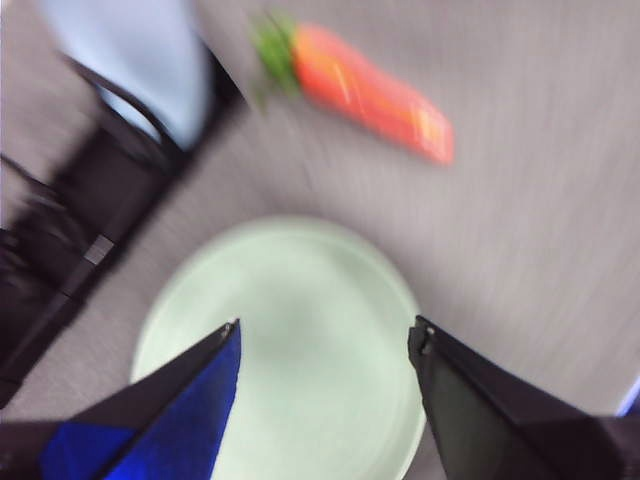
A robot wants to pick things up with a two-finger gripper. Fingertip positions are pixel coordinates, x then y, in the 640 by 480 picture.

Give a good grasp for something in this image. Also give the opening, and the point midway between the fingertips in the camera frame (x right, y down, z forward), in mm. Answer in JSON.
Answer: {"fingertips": [[323, 116], [362, 60]], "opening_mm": 55, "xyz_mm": [12, -119, 356]}

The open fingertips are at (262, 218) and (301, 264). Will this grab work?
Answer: No

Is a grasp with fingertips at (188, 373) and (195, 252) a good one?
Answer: Yes

